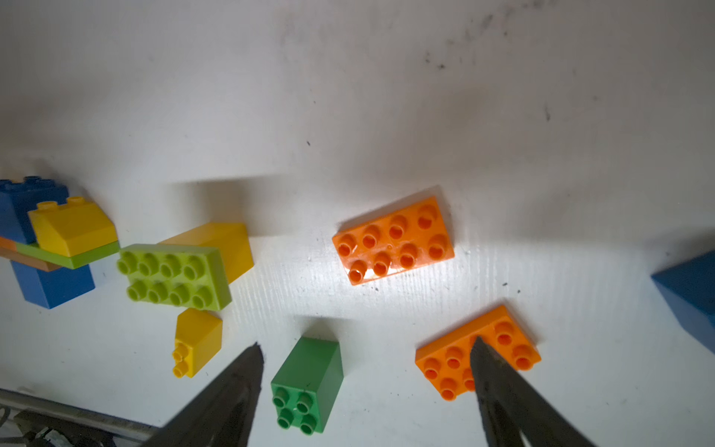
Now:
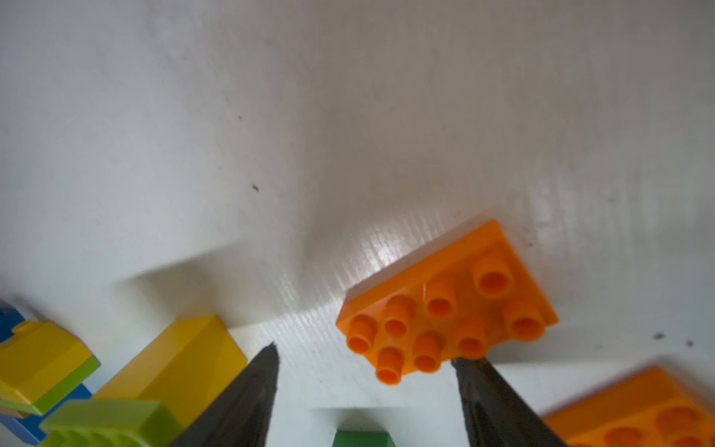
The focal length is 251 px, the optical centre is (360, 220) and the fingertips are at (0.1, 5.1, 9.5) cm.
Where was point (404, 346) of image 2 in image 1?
[369, 260]
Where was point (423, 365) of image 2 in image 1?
[378, 270]
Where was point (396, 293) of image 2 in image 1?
[372, 223]
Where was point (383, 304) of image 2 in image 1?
[363, 229]
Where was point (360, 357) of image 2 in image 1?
[338, 271]
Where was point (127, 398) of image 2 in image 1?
[189, 244]
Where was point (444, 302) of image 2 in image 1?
[398, 230]
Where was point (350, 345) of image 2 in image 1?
[339, 250]
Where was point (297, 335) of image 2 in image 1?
[299, 250]
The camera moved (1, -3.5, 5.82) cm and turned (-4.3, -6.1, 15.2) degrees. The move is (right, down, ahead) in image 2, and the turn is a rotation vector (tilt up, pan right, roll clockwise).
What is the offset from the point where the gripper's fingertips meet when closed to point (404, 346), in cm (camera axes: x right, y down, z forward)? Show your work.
In image 1: (369, 260)
Lens distortion: small
Without the rotation = (369, 260) rotated by (4.3, 6.1, -15.2) degrees = (403, 234)
Shift in y = 234 - 346 = -112 px
Pixels from centre = 234 - 220 = 14 px
Depth = (focal length × move down - pixels from centre × move ahead) / shift = (251 × (-3.5) - 14 × 5.82) / (-112) = (-878.5 - 81.48) / (-112) = -959.98 / (-112) = 8.6 cm
Right of the camera ≈ 1.5 cm
Down from the camera ≈ 4.0 cm
From the fingertips = (right, down, depth) - fingertips = (1.5, 4.0, 8.6) - (0.1, 5.1, 9.5) = (1.4, -1.1, -0.9) cm
Would closing now pinch that exact spot? maybe
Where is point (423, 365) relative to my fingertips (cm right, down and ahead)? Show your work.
In image 1: (378, 270)
Lens distortion: small
Without the rotation = (378, 270) rotated by (4.3, 6.1, -15.2) degrees = (415, 241)
Shift in y = 241 - 365 = -124 px
Pixels from centre = 241 - 220 = 21 px
Depth = (focal length × move down - pixels from centre × move ahead) / shift = (251 × (-3.5) - 21 × 5.82) / (-124) = (-878.5 - 122.22) / (-124) = -1000.72 / (-124) = 8.1 cm
Right of the camera ≈ 2.0 cm
Down from the camera ≈ 4.4 cm
From the fingertips = (right, down, depth) - fingertips = (2.0, 4.4, 8.1) - (0.1, 5.1, 9.5) = (1.9, -0.7, -1.4) cm
Would closing now pinch that exact spot? maybe
